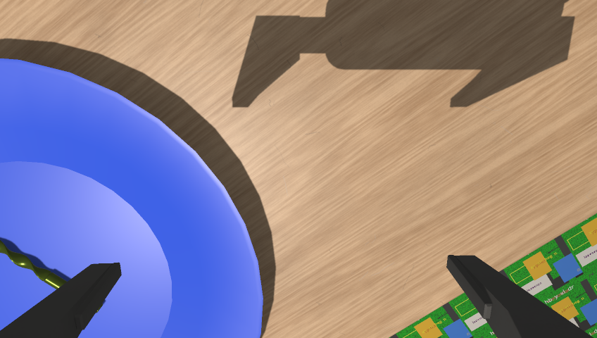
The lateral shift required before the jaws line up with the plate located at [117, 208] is 96 mm left.
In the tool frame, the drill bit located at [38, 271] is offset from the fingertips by 145 mm left, 60 mm down and 101 mm forward.
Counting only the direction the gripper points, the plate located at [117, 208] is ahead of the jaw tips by 106 mm.
